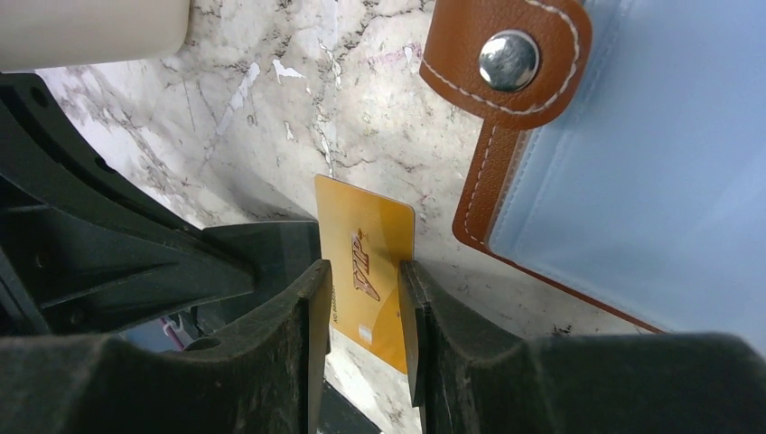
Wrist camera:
Operator: If things can only be pushed leftward in the camera's view, which of the orange-yellow card @ 365,221 or the wallet @ 612,199 should be pushed to widen the gap between them?
Robot: the orange-yellow card
Operator: Pulling a string tight with the orange-yellow card @ 365,221 as the anchor and the wallet @ 612,199 as the far end, which way does it stretch in the image, right or left?
Robot: right
